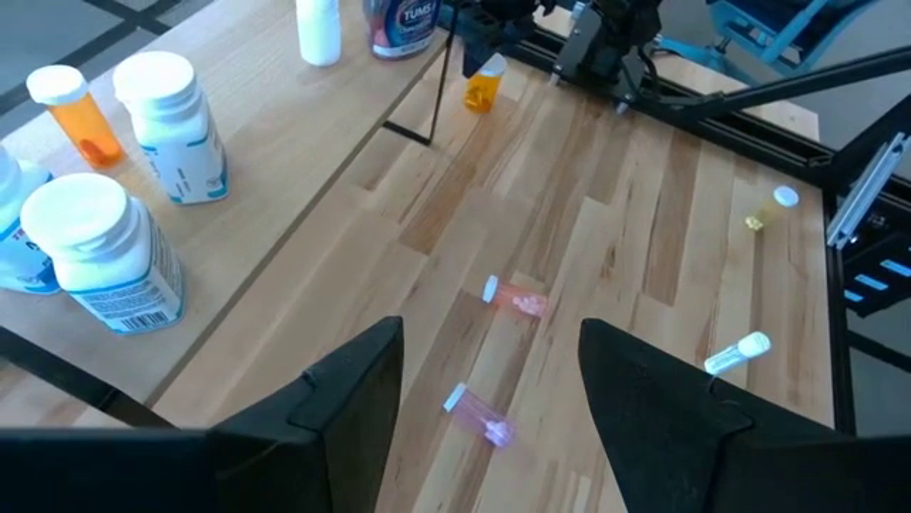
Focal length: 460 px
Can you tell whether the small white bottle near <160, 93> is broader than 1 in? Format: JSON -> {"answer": true}
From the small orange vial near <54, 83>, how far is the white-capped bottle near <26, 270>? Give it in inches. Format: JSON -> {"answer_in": 4}
